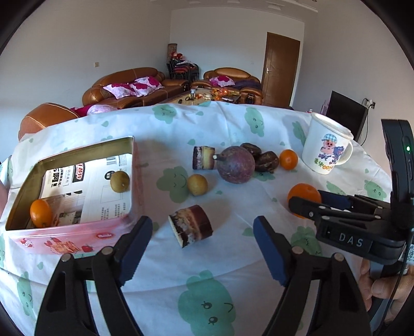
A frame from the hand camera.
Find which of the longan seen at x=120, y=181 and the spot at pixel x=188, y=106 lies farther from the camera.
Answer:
spot at pixel x=188, y=106
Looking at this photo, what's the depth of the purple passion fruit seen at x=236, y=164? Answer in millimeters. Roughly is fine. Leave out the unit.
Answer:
186
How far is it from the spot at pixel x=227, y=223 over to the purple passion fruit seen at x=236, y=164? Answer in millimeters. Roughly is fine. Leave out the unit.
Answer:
69
